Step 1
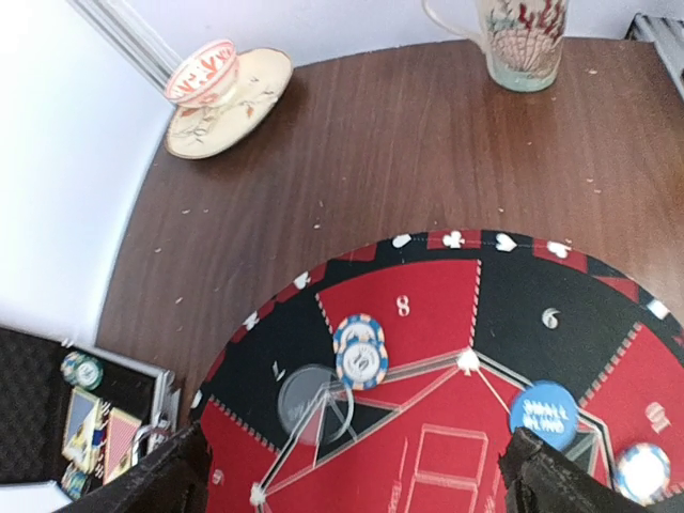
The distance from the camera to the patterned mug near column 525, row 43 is 244 mm.
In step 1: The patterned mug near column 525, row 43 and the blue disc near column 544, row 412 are 293 mm apart.
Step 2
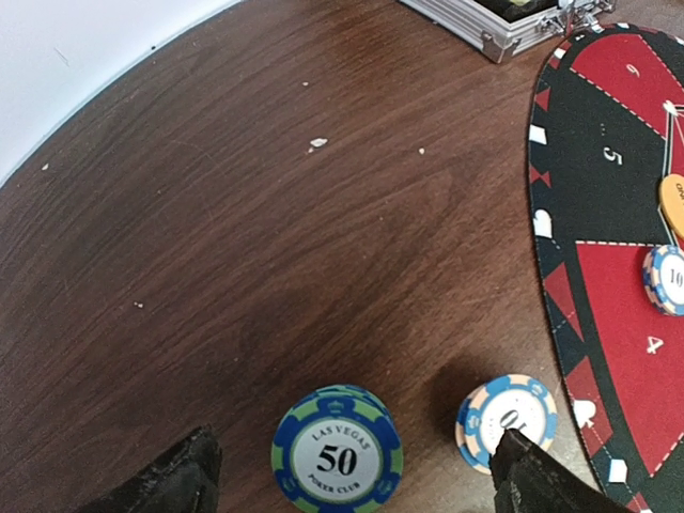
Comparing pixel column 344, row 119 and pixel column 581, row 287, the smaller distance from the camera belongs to pixel column 581, row 287.
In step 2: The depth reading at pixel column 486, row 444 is 119 mm.
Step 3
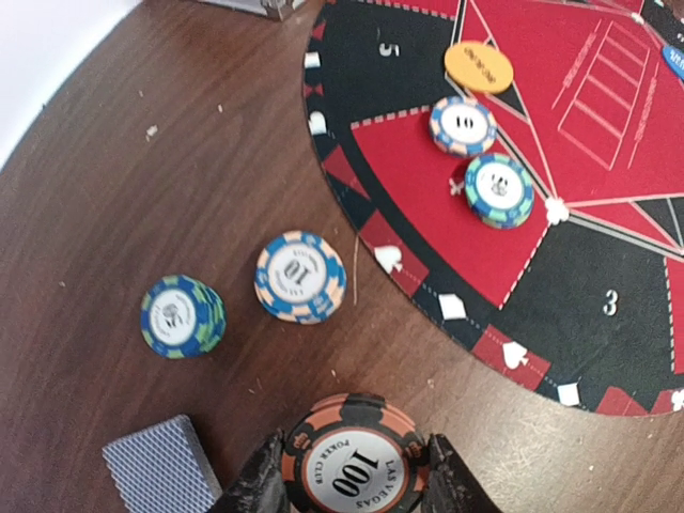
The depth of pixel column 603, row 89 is 207 mm.
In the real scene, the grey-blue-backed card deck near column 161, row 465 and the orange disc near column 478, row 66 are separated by 312 mm, point to point.
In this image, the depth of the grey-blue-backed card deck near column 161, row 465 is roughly 154 mm.
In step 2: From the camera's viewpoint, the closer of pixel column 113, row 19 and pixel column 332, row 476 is pixel column 332, row 476.
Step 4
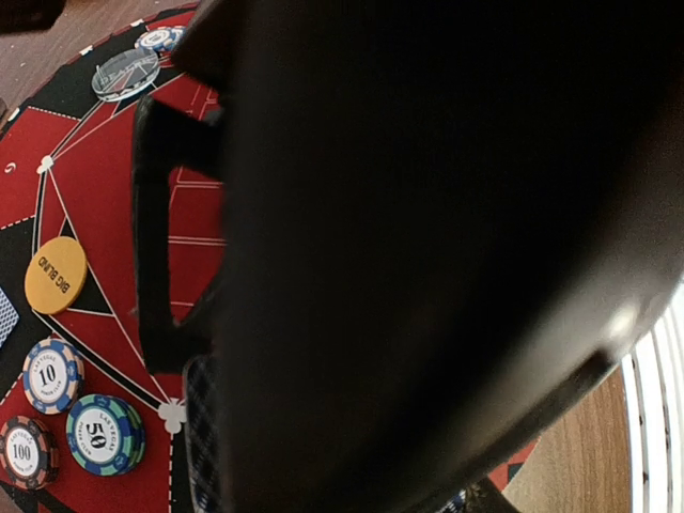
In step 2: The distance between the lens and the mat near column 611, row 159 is 174 mm.
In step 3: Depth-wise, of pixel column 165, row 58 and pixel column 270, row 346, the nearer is pixel column 270, row 346.
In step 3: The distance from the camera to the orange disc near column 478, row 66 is 209 mm.
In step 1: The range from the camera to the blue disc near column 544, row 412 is 205 mm.
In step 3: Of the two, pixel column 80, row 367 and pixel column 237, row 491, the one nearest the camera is pixel column 237, row 491.
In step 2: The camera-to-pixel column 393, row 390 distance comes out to 147 mm.
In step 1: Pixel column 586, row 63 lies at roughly 289 mm from the camera.
